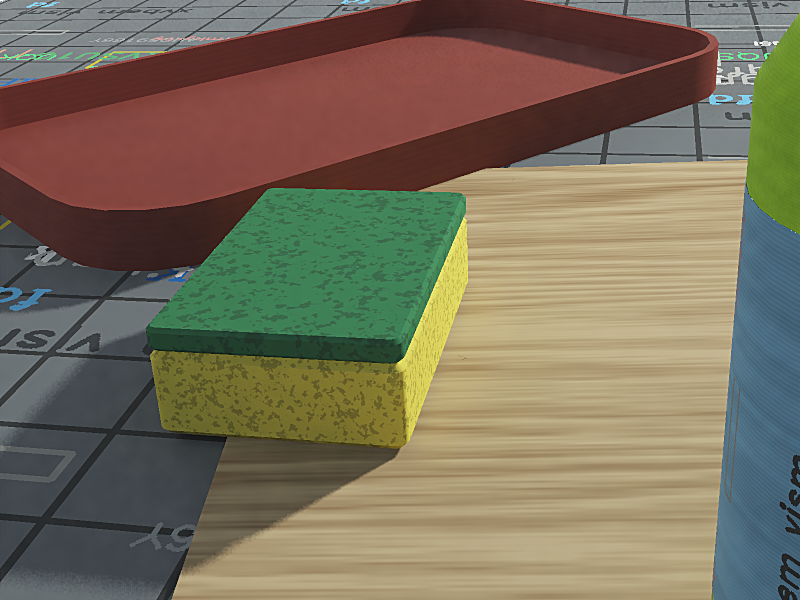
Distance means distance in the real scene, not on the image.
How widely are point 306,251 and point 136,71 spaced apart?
0.914 feet

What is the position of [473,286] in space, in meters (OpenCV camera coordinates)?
(0.022, -0.004, 0.337)

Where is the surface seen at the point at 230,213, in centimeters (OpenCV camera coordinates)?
(-5.4, -2.8, 36.5)

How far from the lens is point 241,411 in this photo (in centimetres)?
26.3

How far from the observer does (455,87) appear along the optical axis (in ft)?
1.73

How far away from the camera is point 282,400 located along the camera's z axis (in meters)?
0.26

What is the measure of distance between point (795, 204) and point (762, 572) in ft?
0.18

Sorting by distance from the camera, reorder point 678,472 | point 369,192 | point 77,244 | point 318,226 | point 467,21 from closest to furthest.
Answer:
1. point 678,472
2. point 318,226
3. point 369,192
4. point 77,244
5. point 467,21

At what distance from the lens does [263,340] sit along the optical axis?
0.830 ft

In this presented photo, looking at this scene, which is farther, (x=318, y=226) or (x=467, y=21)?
(x=467, y=21)

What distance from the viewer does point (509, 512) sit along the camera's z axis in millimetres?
237

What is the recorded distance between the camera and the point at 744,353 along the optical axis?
162 mm

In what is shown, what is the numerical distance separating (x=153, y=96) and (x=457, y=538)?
36.7 cm

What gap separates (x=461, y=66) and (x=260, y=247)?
0.29 metres

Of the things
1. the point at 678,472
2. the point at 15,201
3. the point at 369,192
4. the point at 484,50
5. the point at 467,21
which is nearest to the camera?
the point at 678,472

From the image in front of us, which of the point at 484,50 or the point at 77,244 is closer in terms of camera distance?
the point at 77,244

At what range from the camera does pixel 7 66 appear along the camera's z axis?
24.65 inches

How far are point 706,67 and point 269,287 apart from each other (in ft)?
0.96

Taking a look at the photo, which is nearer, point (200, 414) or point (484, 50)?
point (200, 414)

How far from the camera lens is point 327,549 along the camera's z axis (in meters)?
0.23

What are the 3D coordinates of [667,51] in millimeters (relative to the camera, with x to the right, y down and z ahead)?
(128, -118, 547)

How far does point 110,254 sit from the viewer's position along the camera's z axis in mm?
363

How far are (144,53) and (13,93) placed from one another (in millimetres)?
144
